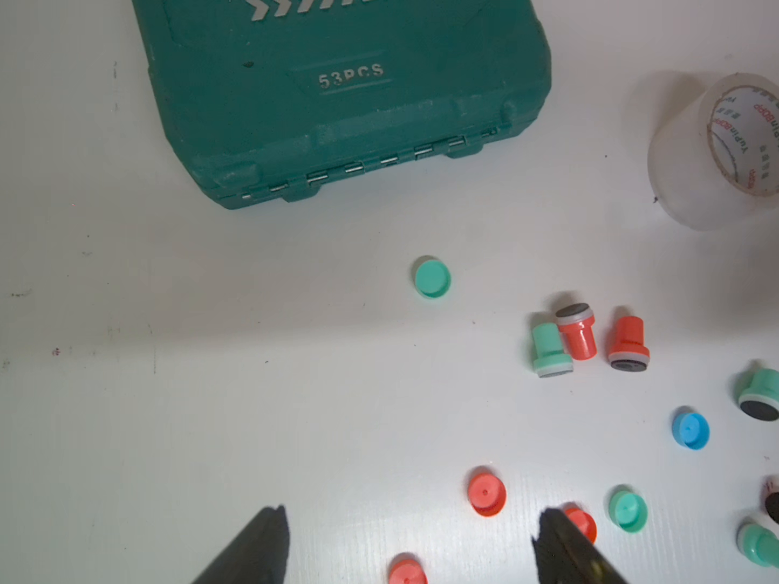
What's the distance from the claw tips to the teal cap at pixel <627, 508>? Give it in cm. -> approx. 25.0 cm
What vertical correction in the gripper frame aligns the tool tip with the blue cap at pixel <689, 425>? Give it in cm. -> 10.7 cm down
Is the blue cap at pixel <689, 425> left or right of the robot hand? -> right
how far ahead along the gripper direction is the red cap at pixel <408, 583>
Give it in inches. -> approx. 3.2 in
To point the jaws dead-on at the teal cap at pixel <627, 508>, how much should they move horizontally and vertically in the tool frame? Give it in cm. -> 16.1 cm to the right, 15.0 cm down
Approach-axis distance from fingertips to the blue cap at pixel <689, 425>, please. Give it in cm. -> approx. 15.7 cm
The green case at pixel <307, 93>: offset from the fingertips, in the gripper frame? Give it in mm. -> 61 mm to the left, 105 mm up, 184 mm forward
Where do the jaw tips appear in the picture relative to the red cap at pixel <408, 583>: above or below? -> above
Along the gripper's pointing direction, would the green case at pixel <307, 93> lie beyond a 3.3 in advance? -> yes
